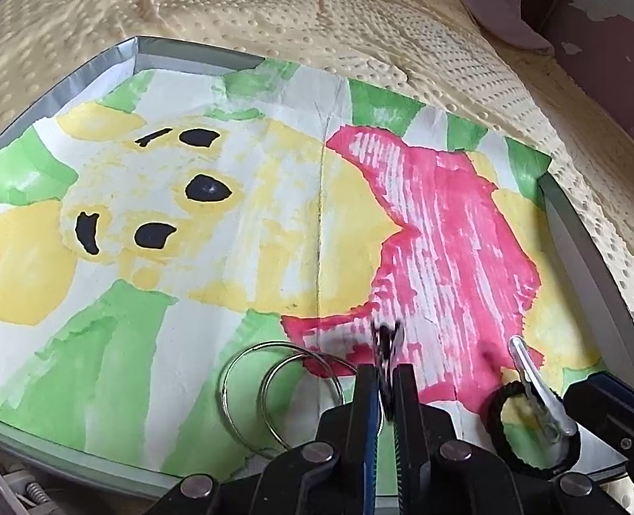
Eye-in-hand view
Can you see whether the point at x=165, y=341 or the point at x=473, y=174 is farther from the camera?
The point at x=473, y=174
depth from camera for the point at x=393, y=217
Roughly 22.2 cm
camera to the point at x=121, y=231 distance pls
Roughly 15.7 cm
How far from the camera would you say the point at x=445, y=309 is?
Roughly 18.1 cm
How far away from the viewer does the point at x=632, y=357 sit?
Roughly 17.0 cm
